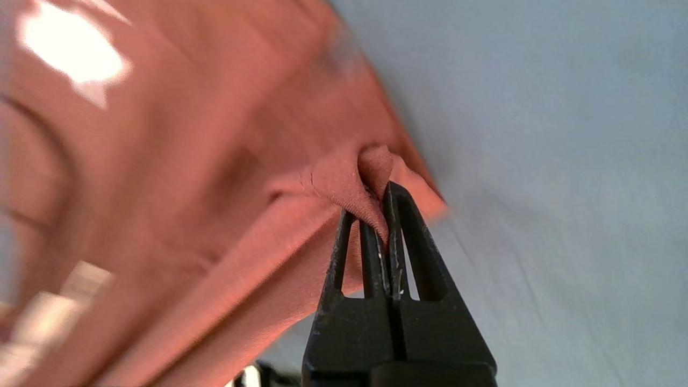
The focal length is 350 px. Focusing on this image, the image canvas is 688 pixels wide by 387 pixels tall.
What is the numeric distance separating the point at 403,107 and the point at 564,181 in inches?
4.90

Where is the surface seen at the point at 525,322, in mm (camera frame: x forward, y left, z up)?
(264, -139, -98)

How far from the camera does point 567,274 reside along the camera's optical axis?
24.9 cm

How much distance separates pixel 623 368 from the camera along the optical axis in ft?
0.816

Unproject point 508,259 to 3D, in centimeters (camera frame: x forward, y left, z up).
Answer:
(26.0, -12.3, -4.9)

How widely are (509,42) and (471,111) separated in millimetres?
50

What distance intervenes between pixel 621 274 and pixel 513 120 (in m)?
0.132

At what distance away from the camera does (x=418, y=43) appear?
0.248 metres

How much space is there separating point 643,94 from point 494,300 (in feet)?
0.562

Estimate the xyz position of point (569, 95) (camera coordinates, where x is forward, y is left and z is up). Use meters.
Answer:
(0.228, -0.150, 0.067)

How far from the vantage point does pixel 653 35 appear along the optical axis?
210 millimetres

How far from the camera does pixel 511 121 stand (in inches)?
9.51

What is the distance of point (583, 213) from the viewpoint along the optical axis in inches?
9.41

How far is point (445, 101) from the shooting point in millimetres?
251

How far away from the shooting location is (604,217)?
0.773 feet

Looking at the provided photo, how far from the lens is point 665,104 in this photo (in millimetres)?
214

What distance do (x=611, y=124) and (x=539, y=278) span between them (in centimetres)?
11.7
